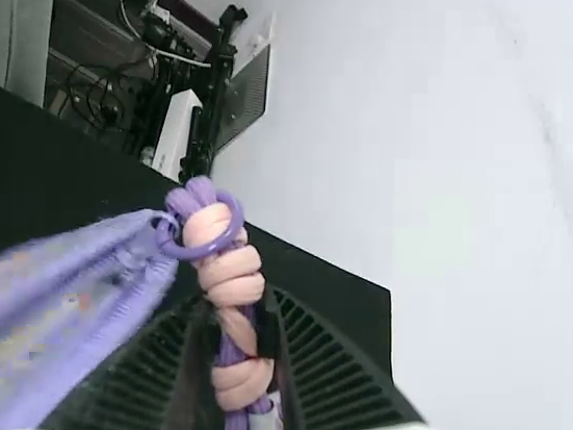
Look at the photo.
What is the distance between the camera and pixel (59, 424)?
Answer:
7.8 centimetres
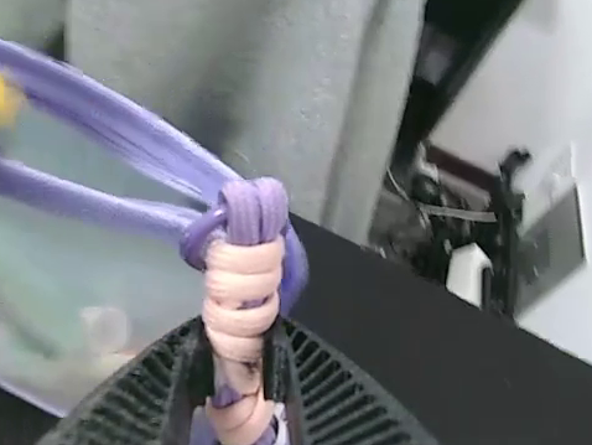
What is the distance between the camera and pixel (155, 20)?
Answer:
50.7 centimetres
